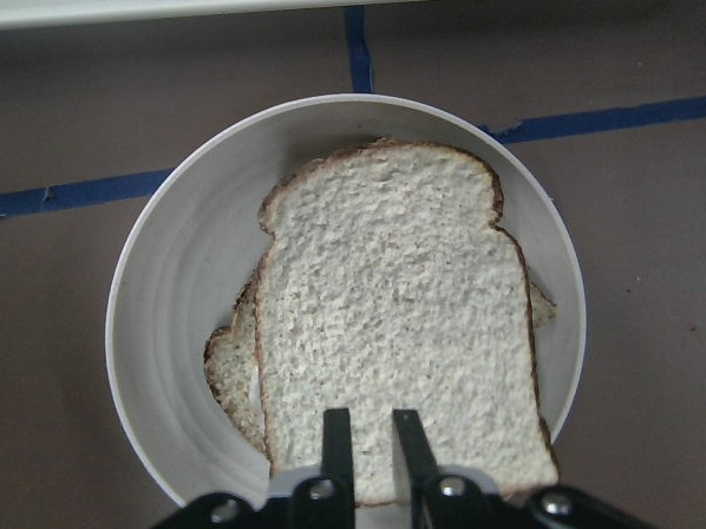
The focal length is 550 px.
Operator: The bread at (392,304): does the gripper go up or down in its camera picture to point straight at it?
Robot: up
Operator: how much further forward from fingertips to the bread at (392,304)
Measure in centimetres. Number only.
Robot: 5.2
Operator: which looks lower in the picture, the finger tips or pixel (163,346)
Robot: the finger tips
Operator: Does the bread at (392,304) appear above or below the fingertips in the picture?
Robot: above
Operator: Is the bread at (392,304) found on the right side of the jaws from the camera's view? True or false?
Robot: true
